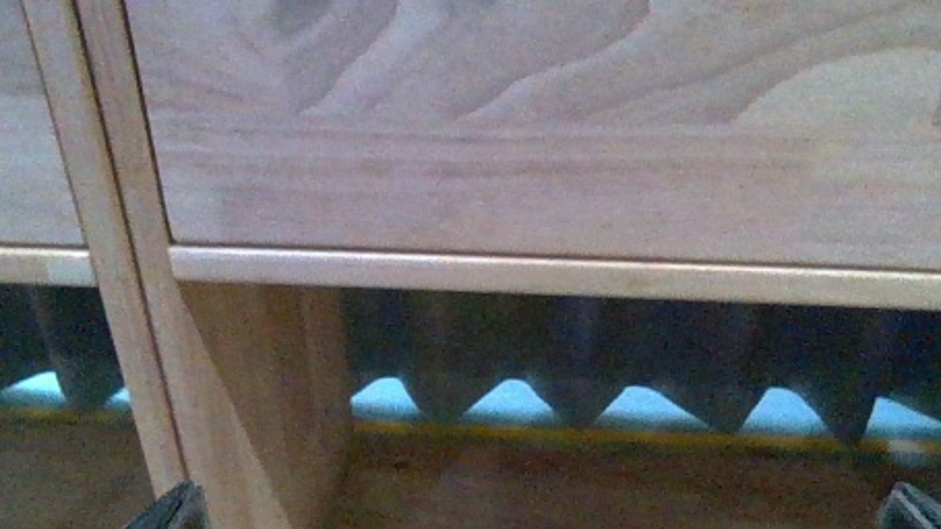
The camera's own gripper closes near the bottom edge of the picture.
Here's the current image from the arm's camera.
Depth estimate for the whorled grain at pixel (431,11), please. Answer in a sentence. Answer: The range from the camera to the whorled grain at pixel (431,11) is 31.2 centimetres.
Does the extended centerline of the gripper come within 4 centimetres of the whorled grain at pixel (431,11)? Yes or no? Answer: yes
